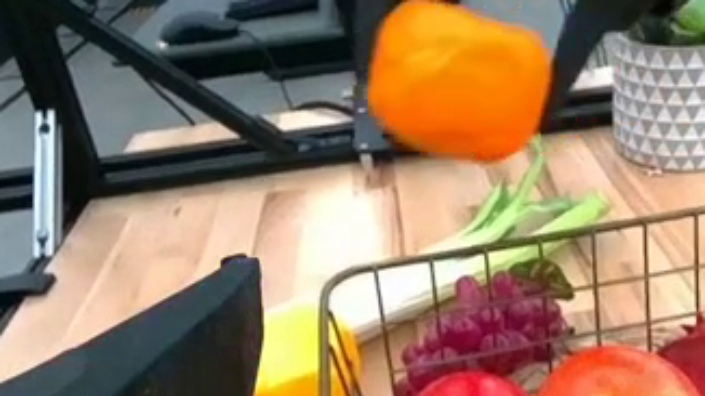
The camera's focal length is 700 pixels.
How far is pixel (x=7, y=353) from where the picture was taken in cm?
57.4

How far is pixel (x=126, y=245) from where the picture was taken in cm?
69.1

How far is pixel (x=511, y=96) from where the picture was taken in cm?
26.2

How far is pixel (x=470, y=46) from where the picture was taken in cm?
25.7

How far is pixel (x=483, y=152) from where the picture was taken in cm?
27.2

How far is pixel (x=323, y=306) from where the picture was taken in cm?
32.8

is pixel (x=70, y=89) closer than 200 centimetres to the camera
yes

